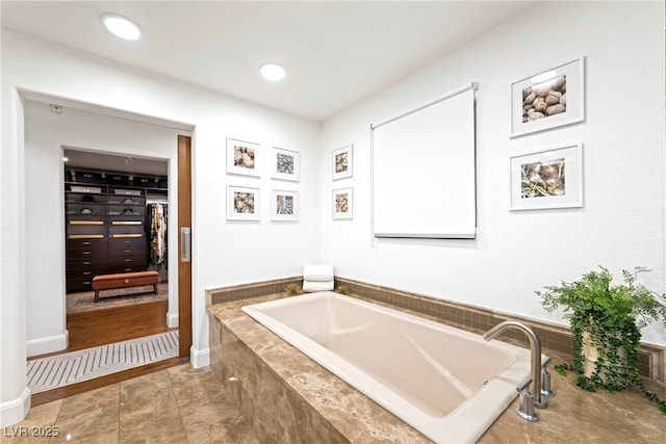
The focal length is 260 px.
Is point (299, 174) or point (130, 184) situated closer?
point (299, 174)

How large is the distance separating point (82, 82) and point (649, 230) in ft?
10.9

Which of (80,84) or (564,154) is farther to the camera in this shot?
(80,84)

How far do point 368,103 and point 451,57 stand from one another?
798 millimetres

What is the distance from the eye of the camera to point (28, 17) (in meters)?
1.49

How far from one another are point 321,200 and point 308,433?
2.27m

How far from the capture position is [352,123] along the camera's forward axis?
2623 millimetres

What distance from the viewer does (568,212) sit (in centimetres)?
132

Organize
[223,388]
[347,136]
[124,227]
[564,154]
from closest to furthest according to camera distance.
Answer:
[564,154]
[223,388]
[347,136]
[124,227]

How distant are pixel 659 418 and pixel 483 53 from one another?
193 centimetres

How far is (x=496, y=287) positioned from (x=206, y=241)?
7.32 feet

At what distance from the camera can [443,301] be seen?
184cm

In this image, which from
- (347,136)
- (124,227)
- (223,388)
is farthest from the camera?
(124,227)

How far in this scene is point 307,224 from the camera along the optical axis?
2924 millimetres

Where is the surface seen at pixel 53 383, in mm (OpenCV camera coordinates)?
(-2169, 1252, 2012)

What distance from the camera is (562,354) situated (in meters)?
1.33

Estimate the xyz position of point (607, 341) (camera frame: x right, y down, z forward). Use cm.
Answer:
(115, 50, 109)

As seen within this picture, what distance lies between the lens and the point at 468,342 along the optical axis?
151 cm

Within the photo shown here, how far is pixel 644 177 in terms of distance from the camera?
1131 mm

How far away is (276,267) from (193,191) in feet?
3.48

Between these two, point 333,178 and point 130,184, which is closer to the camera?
point 333,178

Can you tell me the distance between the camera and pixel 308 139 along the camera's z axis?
293 centimetres

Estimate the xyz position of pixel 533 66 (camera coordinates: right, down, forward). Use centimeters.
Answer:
(111, -87, 144)
